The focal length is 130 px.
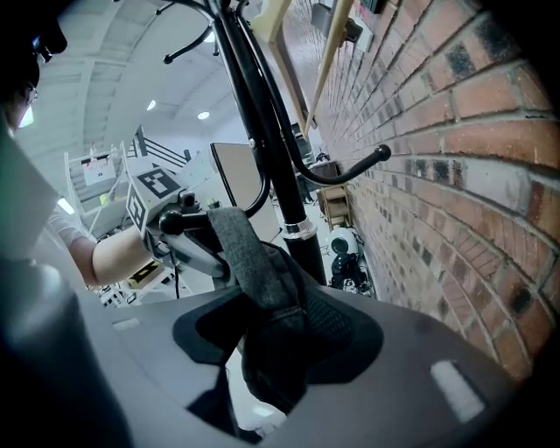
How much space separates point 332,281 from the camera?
108.3 cm

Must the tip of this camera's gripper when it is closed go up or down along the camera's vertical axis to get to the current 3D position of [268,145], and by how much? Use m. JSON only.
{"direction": "up", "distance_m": 0.138}

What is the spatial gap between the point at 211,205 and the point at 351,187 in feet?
6.21

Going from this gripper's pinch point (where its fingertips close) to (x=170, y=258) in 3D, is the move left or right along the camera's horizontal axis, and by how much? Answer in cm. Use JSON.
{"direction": "left", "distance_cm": 17.9}

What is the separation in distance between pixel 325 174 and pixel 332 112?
1.09 m

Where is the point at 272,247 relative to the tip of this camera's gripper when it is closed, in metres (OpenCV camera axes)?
(0.000, -0.032, 0.003)

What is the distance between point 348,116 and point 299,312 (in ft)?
3.40

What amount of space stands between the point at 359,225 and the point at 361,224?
143 mm

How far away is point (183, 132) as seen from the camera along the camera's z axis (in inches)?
148.47

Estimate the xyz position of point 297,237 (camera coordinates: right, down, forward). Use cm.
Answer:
(2.3, 2.0, 17.0)

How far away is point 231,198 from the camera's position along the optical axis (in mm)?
1761

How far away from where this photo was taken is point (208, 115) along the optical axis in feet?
13.93

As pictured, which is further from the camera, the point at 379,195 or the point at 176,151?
the point at 176,151

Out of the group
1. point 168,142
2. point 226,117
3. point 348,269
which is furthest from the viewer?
point 226,117

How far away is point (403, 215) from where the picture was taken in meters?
0.38

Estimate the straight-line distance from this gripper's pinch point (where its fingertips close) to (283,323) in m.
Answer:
0.03

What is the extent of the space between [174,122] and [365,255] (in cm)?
675.2

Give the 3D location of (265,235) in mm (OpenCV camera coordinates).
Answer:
(-262, 235, 2305)

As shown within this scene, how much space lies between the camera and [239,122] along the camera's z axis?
4.16 meters

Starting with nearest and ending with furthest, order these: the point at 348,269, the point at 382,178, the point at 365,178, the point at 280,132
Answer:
the point at 280,132, the point at 382,178, the point at 365,178, the point at 348,269

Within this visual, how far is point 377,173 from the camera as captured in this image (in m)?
0.55

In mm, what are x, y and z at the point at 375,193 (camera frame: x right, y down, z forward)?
(540, -163, 646)

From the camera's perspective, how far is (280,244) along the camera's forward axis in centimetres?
227.0

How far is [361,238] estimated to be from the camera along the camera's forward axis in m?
1.30

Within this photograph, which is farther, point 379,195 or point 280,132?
point 379,195

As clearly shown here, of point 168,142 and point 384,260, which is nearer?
point 384,260

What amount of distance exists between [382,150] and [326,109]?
1.76 meters
